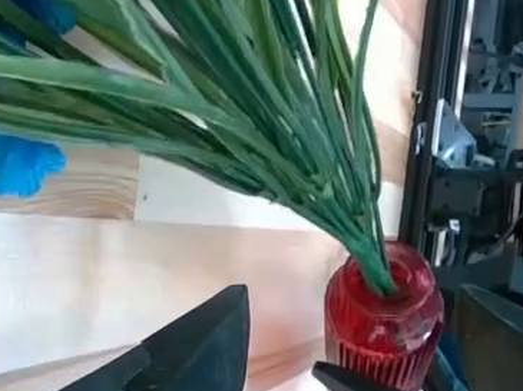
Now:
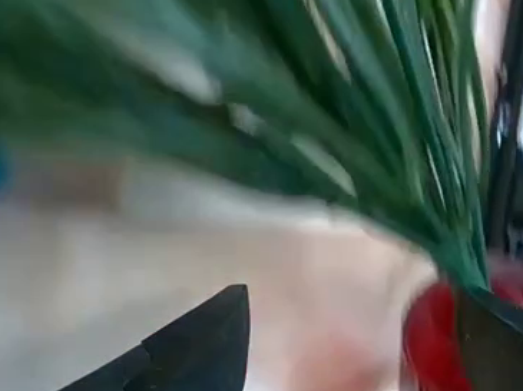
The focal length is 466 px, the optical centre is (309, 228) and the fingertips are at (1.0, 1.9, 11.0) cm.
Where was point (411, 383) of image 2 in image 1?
[334, 344]
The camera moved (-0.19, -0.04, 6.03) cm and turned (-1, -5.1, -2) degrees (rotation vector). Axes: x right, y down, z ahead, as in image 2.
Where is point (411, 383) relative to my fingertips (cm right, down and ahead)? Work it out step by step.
Same point in image 1: (334, 344)
Lens distortion: small
With the camera's turn undone = (334, 344) rotated by (1, 5.1, 2) degrees = (372, 338)
Parallax in y = 338 - 383 = -45 px
Pixels from centre = 338 - 228 = 110 px
Depth = (focal length * move down - pixels from centre * move ahead) / parallax = (466 * (-0.04) - 110 * 6.03) / (-45) = (-18.64 - 663.3) / (-45) = -681.94 / (-45) = 15.2 cm
Right of the camera = (x - centre x) * depth / focal length = (411 - 309) * 15.2 / 466 = 3.3 cm
Down from the camera = (y - centre y) * depth / focal length = (383 - 228) * 15.2 / 466 = 5.1 cm
Offset = (right, down, depth) - fingertips = (3.3, 5.1, 15.2) - (1.0, 1.9, 11.0) = (2.3, 3.2, 4.2) cm
Between the fingers? no
